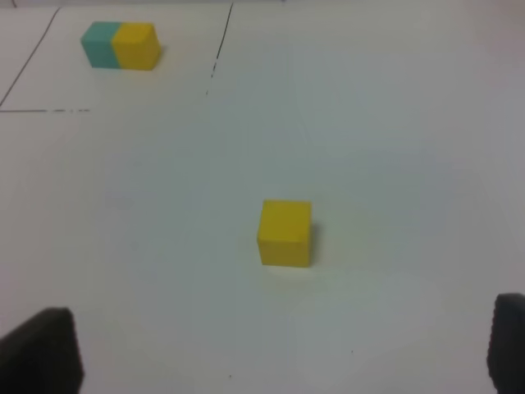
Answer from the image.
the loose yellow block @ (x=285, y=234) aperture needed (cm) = 4
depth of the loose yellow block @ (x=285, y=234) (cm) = 39
